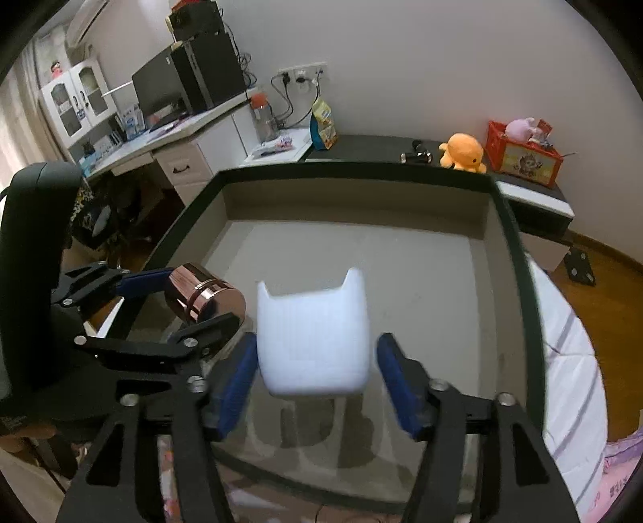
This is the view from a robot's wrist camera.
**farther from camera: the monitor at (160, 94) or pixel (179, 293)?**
The monitor at (160, 94)

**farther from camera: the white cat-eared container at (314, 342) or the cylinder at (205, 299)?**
The cylinder

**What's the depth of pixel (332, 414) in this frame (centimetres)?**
13.4 centimetres

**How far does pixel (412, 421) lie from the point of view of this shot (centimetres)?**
6.1 centimetres

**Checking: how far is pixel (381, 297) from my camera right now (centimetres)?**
17.6 centimetres

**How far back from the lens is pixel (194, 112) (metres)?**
0.830 metres

